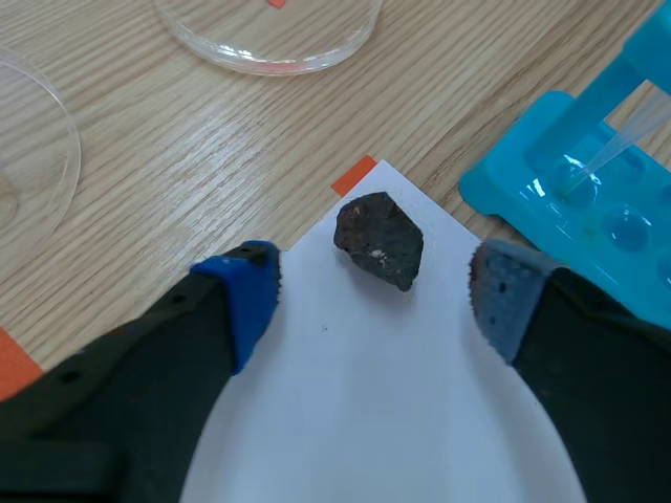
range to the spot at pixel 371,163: 0.14 m
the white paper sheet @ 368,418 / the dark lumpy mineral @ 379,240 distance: 0.05 m
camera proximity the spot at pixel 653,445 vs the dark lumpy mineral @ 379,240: the spot at pixel 653,445
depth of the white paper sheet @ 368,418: 0.11 m
